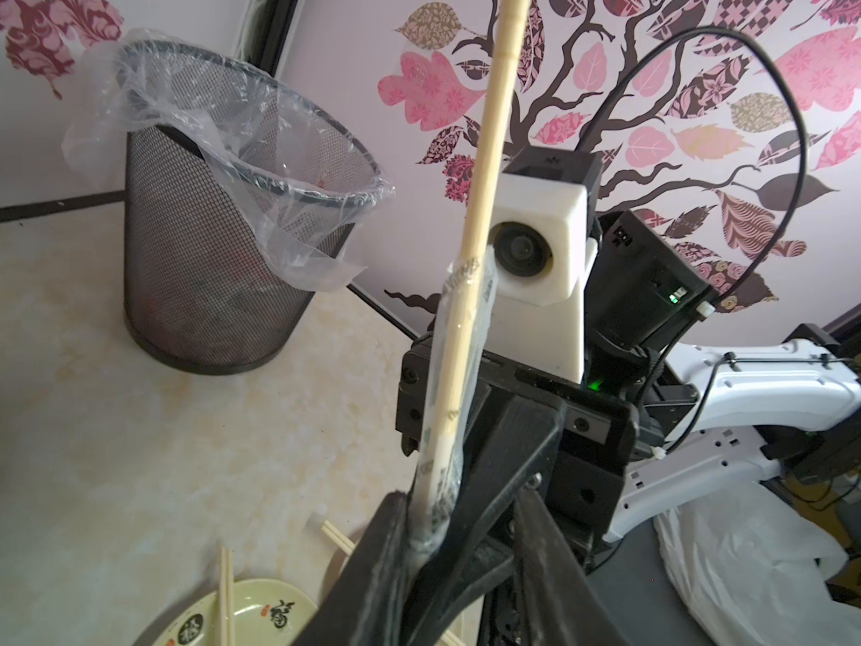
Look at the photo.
What translation of the gripper, in its own frame, lands the fingertips on the yellow plate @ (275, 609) in mm? No need to be exact.
=> Should be 163 millimetres left, 282 millimetres down and 113 millimetres forward.
